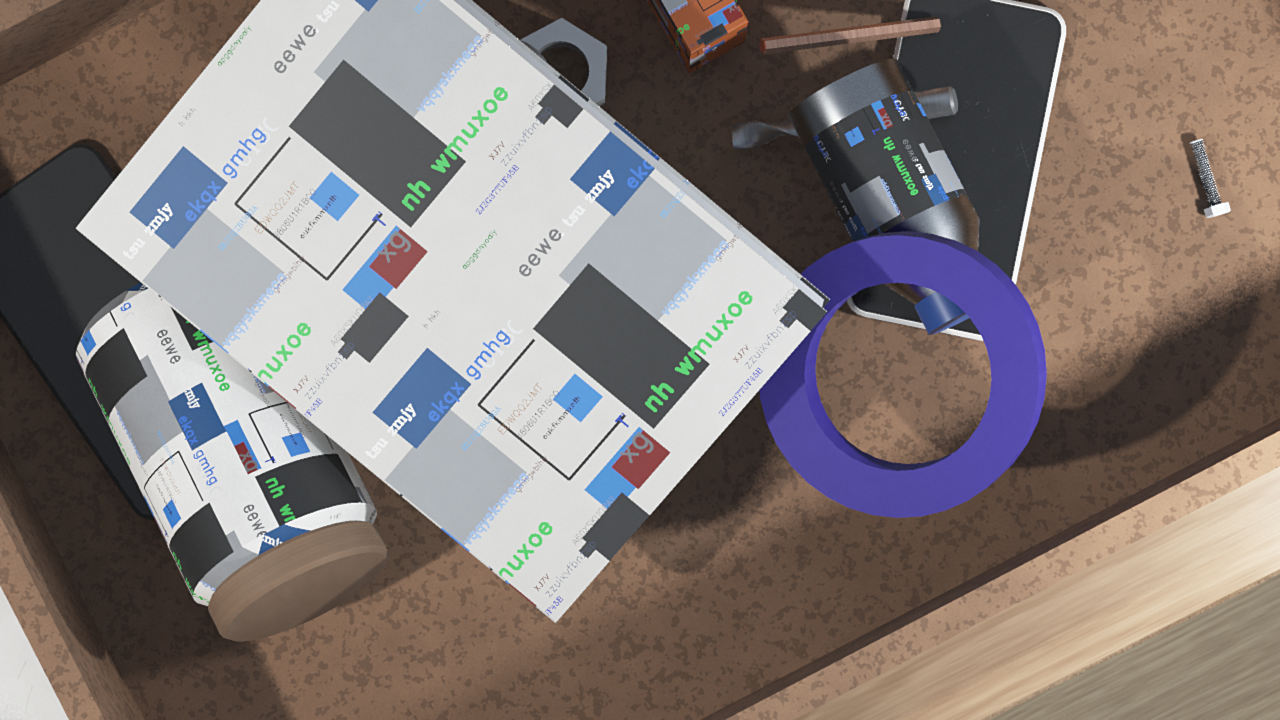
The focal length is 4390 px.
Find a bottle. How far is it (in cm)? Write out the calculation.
Location: (887, 170)
Edges: (833, 203), (942, 147)
Apparent span = √((942 - 833)² + (203 - 147)²) = 123 px
True span ≈ 5.0 cm
Distance = focal length × true span / apparent span = 4390 × 5.0 / 123 = 178.5 cm
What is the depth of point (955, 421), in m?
1.856
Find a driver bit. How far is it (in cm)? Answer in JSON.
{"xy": [849, 35], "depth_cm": 183.4}
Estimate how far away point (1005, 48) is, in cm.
185.5
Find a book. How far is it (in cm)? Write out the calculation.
Location: (457, 274)
Edges: (210, 62), (696, 461)
Apparent span = √((696 - 210)² + (461 - 62)²) = 629 px
True span ≈ 24.9 cm
Distance = focal length × true span / apparent span = 4390 × 24.9 / 629 = 173.8 cm
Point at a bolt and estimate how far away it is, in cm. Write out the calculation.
Location: (1208, 182)
Edges: (1194, 141), (1218, 214)
Apparent span = √((1218 - 1194)² + (214 - 141)²) = 77 px
True span ≈ 3.3 cm
Distance = focal length × true span / apparent span = 4390 × 3.3 / 77 = 188.1 cm
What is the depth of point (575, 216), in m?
1.728
